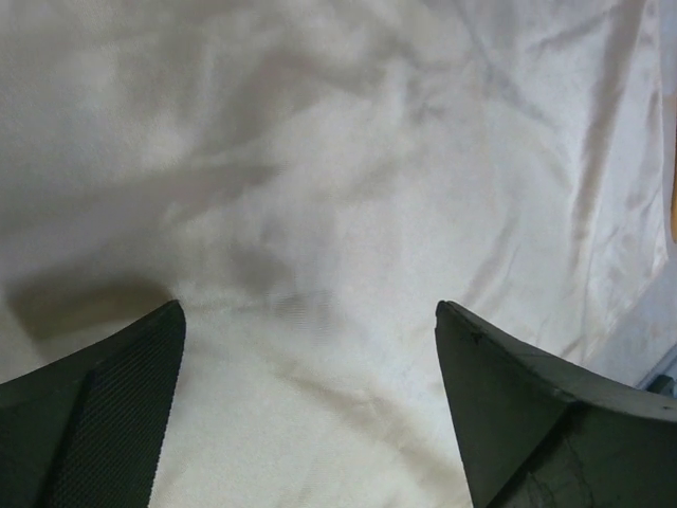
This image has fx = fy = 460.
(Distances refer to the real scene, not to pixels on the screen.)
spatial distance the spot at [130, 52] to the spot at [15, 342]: 0.093 meters.
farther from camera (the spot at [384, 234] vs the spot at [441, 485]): The spot at [441, 485].
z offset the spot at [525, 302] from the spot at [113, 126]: 0.166 meters.
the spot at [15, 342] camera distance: 0.126 meters.
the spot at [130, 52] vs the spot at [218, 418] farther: The spot at [218, 418].
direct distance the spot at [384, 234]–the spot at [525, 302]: 0.138 meters.
